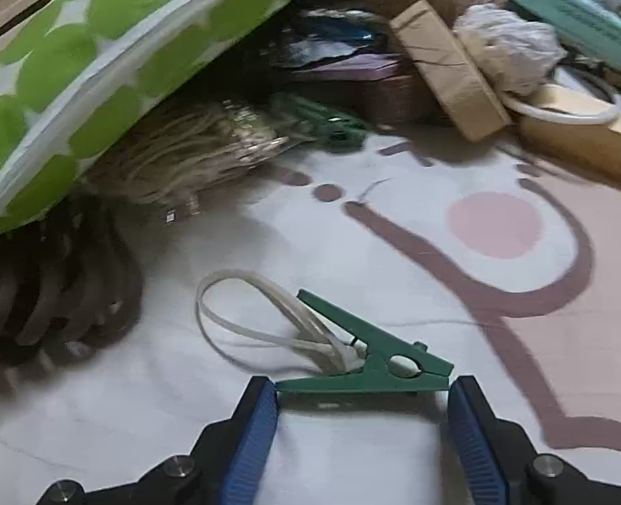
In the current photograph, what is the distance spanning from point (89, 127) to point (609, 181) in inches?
10.03

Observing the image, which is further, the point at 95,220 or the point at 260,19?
the point at 95,220

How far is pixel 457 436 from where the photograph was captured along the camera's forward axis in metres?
0.100

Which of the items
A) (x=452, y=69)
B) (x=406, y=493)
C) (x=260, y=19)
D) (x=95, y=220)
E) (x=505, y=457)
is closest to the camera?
(x=505, y=457)

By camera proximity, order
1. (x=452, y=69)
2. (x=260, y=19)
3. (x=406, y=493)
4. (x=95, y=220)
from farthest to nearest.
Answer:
(x=452, y=69), (x=95, y=220), (x=260, y=19), (x=406, y=493)

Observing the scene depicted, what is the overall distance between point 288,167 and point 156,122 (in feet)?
0.215

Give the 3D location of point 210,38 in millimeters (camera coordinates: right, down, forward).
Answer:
(-32, -65, 111)

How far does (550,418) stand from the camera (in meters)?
0.112

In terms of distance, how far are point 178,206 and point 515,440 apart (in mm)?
130

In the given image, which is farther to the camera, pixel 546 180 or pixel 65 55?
pixel 546 180

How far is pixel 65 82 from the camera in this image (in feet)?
0.286

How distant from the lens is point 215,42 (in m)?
0.115

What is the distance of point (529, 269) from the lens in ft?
0.502

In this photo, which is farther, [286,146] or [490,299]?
[286,146]

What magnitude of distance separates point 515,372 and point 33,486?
16.4 cm

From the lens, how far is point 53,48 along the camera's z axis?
0.283ft

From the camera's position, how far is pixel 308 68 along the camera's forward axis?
221 mm

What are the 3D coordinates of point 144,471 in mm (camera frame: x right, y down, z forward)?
(-51, 62, 102)

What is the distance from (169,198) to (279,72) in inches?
4.22

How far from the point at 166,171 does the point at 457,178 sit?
134 mm

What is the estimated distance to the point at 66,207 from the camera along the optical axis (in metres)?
0.138

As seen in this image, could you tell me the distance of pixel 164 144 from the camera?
0.155 m

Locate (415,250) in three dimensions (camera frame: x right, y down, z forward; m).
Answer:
(0.041, -0.001, 0.161)
